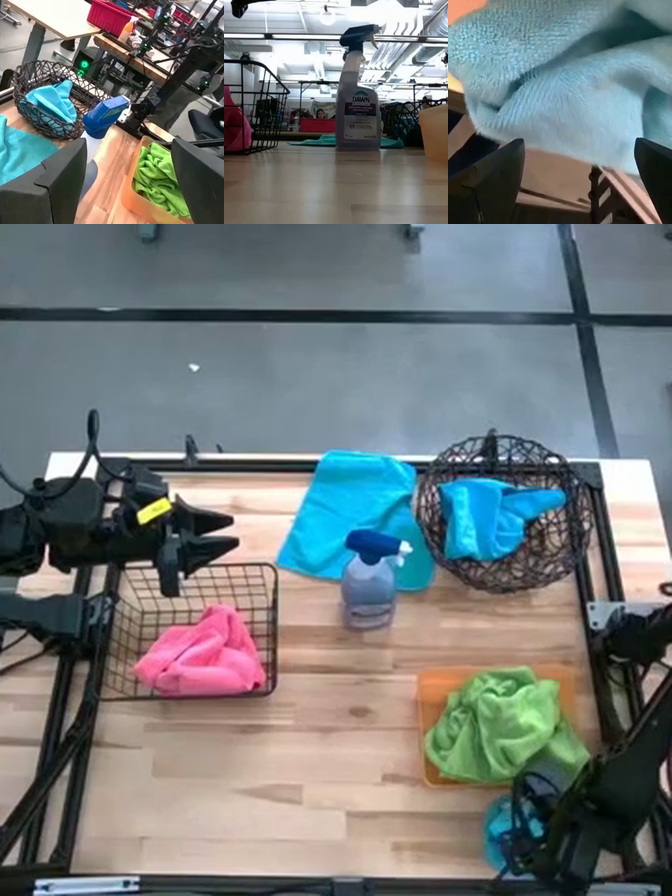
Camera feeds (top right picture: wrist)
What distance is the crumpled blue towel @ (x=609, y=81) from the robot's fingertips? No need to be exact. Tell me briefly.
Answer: Approximately 40 millimetres.
